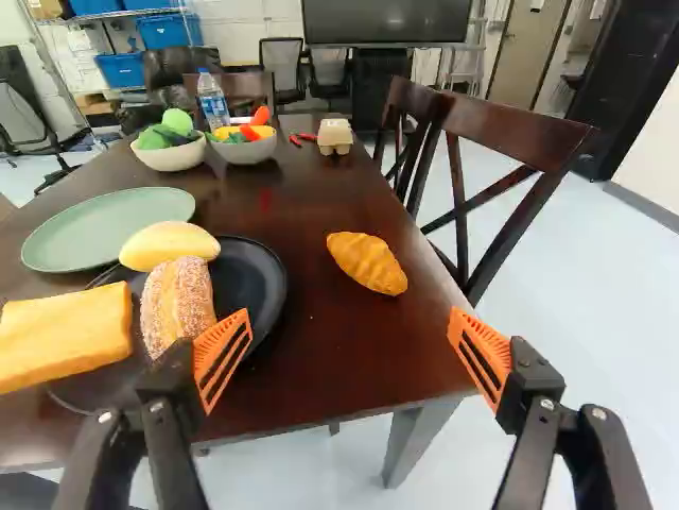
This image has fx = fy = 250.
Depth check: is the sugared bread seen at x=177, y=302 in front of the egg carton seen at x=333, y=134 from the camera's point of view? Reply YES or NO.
YES

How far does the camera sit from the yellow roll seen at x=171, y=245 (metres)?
It's about 0.320 metres away.

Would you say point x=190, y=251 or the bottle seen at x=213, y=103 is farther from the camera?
I'd go with the bottle seen at x=213, y=103.

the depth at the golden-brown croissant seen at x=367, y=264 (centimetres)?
31.7 centimetres from the camera.

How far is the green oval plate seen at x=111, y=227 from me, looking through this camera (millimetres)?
452 millimetres from the camera.

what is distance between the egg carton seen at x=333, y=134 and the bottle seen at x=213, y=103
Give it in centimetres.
Estimated: 32.9 centimetres.

